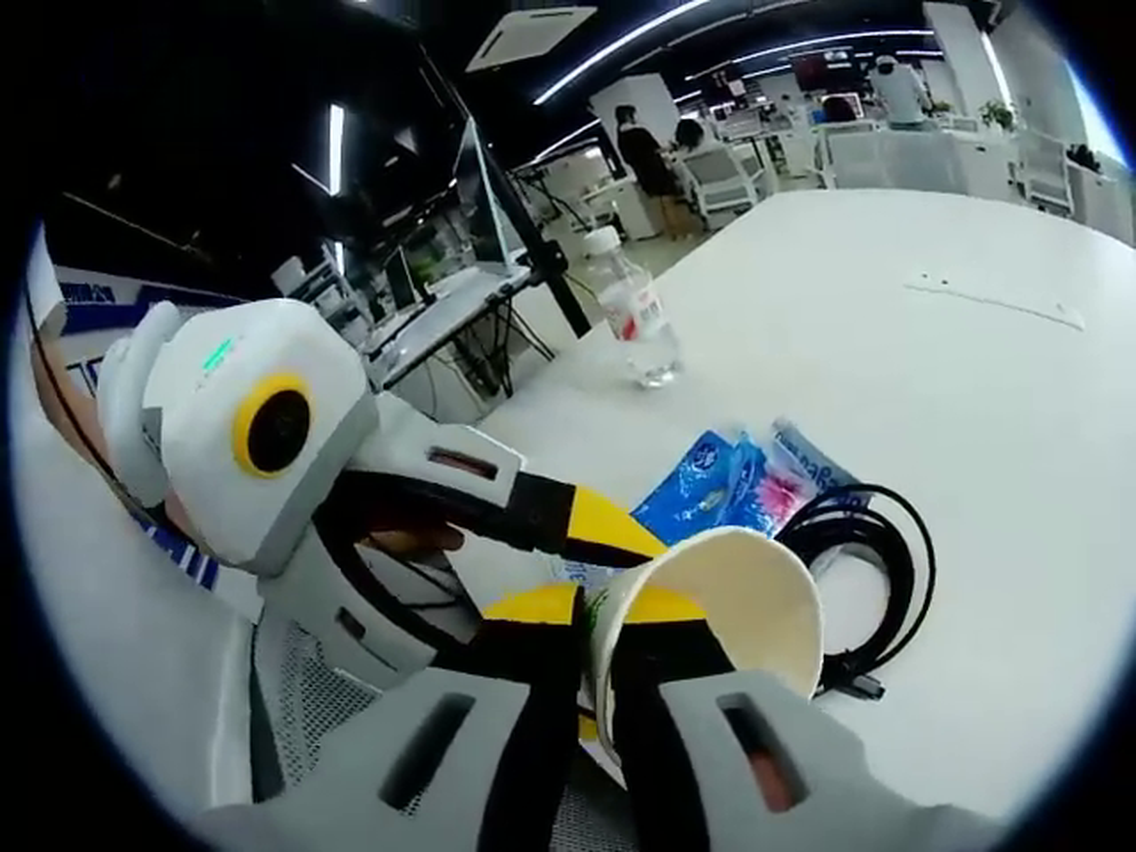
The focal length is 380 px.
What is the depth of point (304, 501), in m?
0.085
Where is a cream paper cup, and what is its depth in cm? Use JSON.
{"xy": [755, 593], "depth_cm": 11.1}
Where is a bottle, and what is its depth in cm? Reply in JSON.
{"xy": [629, 300], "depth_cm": 34.4}
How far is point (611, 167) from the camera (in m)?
4.282
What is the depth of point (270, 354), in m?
0.063
